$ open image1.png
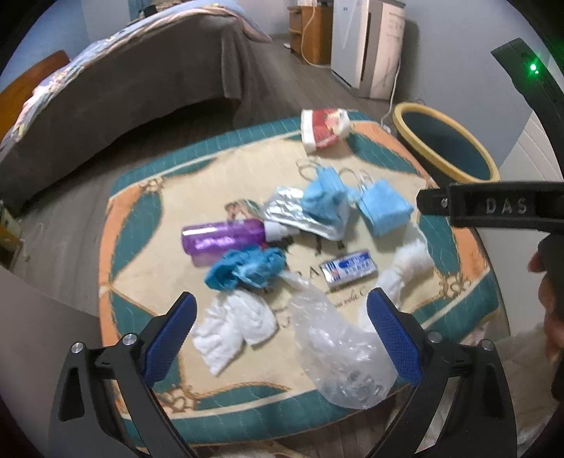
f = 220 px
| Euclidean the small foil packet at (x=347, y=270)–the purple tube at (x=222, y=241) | 0.129 m. |
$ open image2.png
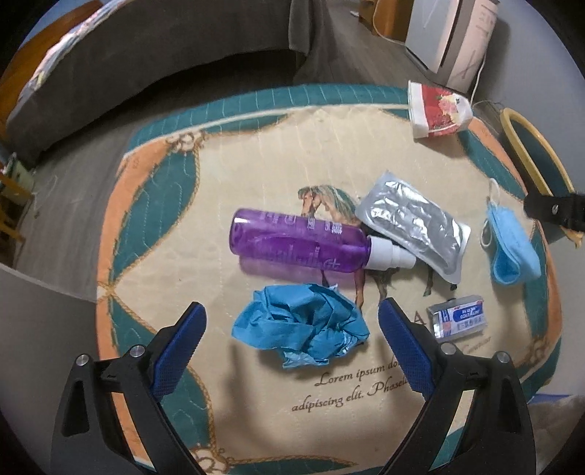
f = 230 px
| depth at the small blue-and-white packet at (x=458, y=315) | 0.125 m. |
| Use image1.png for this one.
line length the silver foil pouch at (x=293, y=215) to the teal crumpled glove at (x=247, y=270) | 0.083 m. |
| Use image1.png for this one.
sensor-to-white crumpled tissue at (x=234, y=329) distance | 0.180 m. |
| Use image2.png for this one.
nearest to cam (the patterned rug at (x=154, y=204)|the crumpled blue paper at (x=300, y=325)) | The crumpled blue paper. |
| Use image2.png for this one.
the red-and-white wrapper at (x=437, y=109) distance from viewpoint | 0.182 m. |
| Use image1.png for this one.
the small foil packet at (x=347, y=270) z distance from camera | 0.207 m. |
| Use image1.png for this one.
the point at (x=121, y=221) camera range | 0.257 m. |
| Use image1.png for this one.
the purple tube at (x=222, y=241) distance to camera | 0.216 m. |
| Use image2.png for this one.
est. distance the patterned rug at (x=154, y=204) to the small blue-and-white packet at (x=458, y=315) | 0.272 m. |
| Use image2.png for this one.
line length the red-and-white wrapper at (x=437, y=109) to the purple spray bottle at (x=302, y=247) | 0.223 m. |
